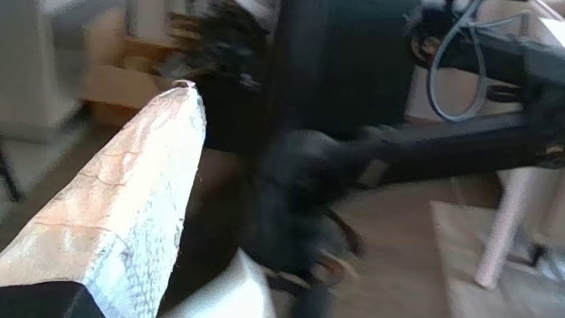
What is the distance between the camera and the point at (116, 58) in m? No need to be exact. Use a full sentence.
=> In camera coordinates, the point at (116, 58) has a depth of 2.1 m.
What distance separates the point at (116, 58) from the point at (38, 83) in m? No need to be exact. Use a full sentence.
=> The segment joining the point at (116, 58) and the point at (38, 83) has a length of 0.5 m.
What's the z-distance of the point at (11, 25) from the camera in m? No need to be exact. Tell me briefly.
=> The depth of the point at (11, 25) is 1.6 m.
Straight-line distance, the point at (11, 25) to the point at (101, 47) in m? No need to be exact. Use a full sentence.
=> The Euclidean distance from the point at (11, 25) to the point at (101, 47) measures 0.4 m.
